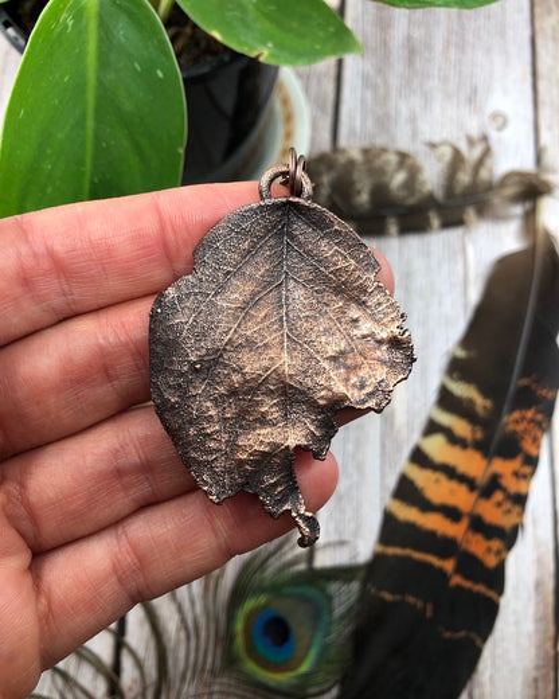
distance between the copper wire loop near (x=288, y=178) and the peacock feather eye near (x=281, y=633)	108 millimeters
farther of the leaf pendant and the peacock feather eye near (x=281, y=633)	the peacock feather eye
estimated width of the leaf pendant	49 millimeters
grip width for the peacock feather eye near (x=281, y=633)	25 millimeters
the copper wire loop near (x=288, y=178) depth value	231 millimeters
